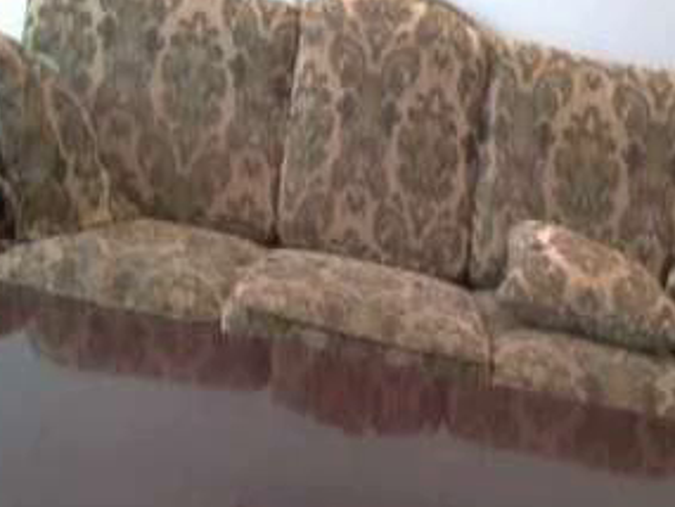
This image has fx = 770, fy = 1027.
* **the spot at pixel x=380, y=230 depth value (m):** 2.15
* **more distant: the spot at pixel x=574, y=422 or the sofa located at x=382, y=138:** sofa located at x=382, y=138
* **the spot at pixel x=669, y=133 z-depth (m):** 2.11
* **the spot at pixel x=204, y=396 z-depth (m):** 1.01
